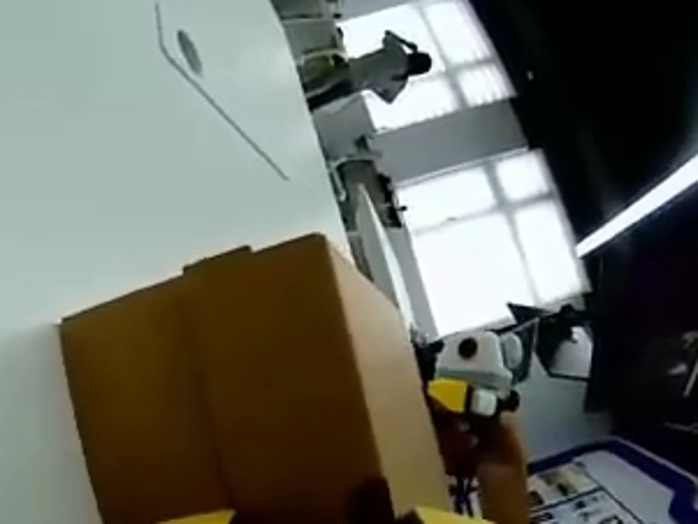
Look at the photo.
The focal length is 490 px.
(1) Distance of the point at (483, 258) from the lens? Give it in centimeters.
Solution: Roughly 533.2 cm.
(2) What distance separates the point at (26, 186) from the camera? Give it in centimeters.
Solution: Roughly 17.3 cm.
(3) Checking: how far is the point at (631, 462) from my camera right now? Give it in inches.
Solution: Looks like 151.6 in.
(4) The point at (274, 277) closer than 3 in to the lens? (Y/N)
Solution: N
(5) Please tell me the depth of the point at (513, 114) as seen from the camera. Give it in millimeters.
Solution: The point at (513, 114) sits about 5489 mm away.
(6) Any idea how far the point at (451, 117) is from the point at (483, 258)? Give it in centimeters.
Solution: Around 171.2 cm.
